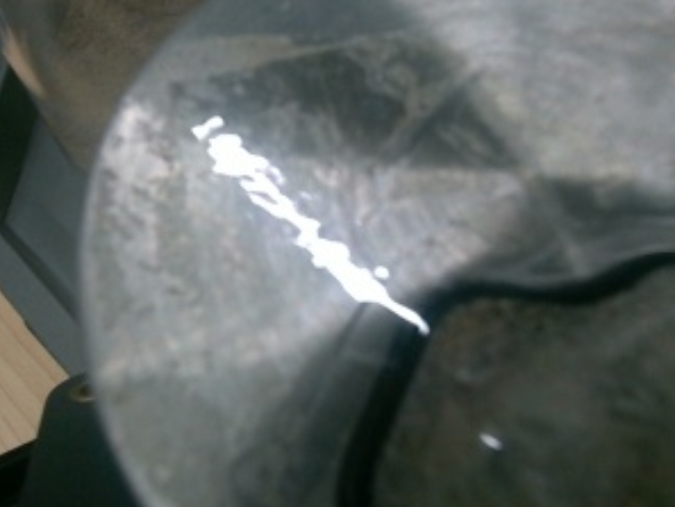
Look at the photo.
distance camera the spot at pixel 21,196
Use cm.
I'd estimate 17.5 centimetres.
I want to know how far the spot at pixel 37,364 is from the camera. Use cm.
I'd estimate 26.6 centimetres.
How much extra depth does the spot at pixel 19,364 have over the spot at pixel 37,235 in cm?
Estimated 9.7 centimetres.
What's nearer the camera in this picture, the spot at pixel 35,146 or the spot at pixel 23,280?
The spot at pixel 23,280 is nearer.
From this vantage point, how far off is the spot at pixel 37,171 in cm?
Estimated at 18.0 centimetres.
